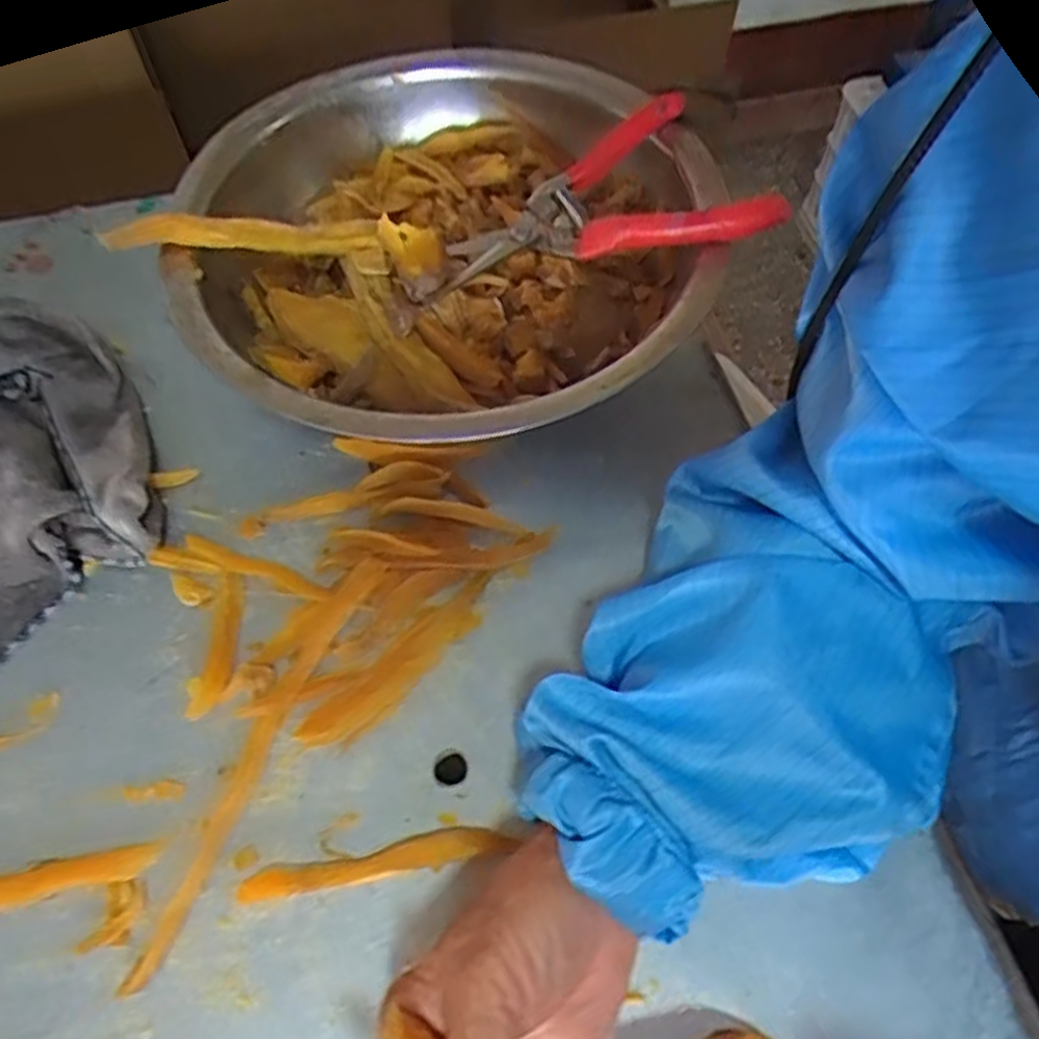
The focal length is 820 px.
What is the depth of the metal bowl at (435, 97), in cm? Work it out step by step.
Opposite edges: (159, 250), (728, 250)
Actual size ≈ 32.0 cm
Size in the image = 728 - 159 = 569 px
Depth = focal length · actual size / size in the image = 820 · 32.0 / 569 = 46.1 cm
